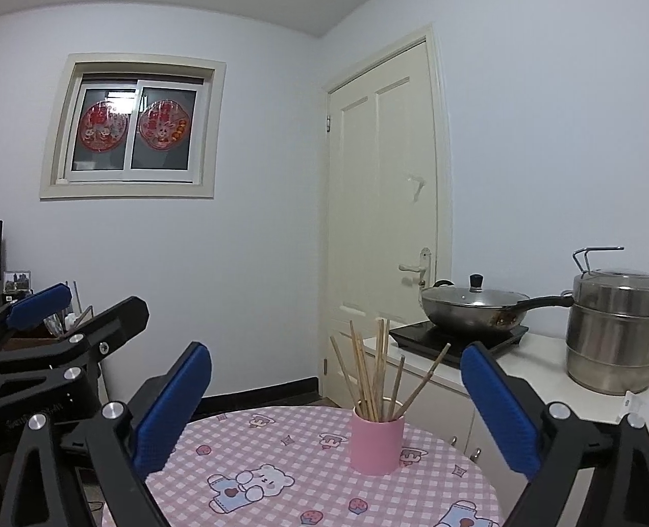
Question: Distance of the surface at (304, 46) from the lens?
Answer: ~1.848 m.

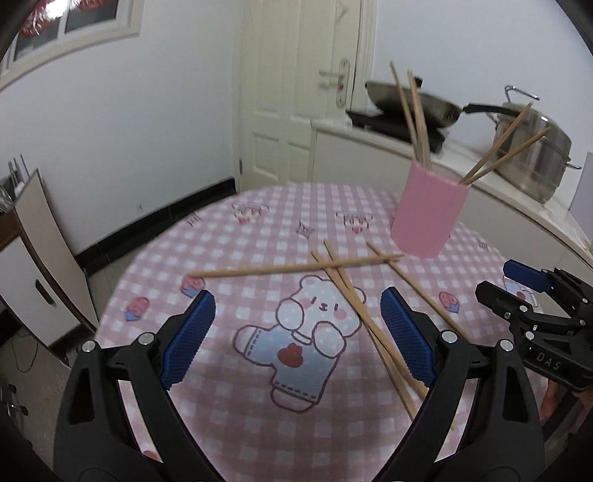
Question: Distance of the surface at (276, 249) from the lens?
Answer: ~0.261 m.

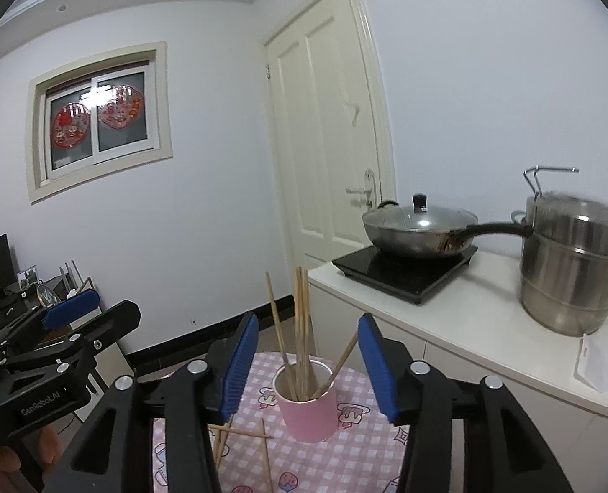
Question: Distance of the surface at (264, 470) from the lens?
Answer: ~0.251 m.

